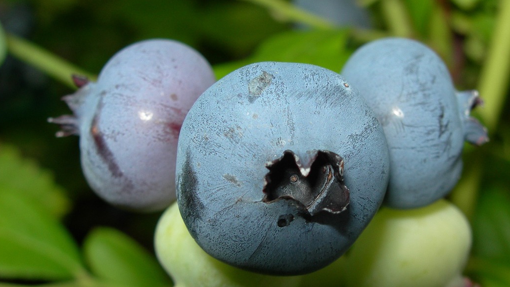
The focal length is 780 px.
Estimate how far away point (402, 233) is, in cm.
6.5
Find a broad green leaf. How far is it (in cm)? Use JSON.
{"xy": [298, 50], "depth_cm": 7.4}
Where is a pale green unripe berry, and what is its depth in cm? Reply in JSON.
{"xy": [212, 278], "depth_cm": 5.9}
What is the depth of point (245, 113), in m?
0.047
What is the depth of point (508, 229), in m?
0.106
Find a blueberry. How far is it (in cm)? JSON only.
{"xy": [279, 168], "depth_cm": 4.6}
